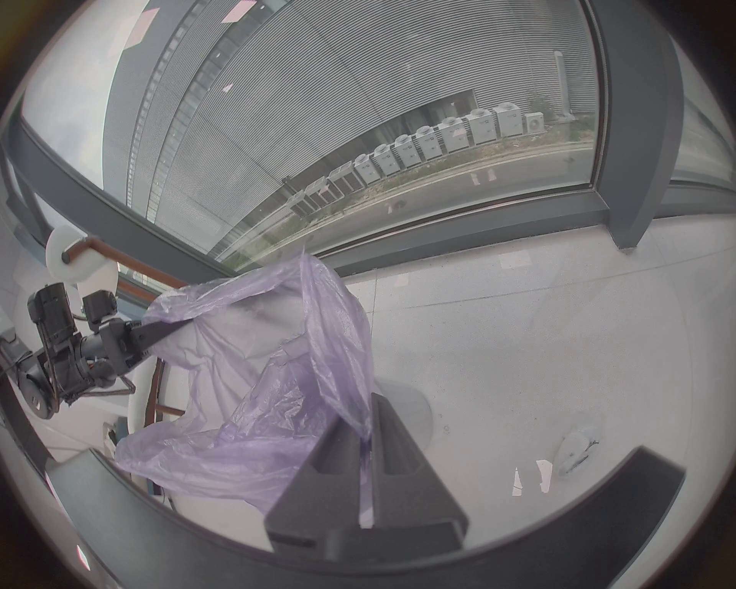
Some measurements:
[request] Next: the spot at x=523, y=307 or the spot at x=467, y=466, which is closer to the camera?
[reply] spot at x=467, y=466
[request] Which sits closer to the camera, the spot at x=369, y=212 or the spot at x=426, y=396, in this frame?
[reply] spot at x=426, y=396
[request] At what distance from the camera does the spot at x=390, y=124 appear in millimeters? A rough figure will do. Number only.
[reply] 297
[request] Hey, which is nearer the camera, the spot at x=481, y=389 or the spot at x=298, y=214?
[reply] spot at x=481, y=389
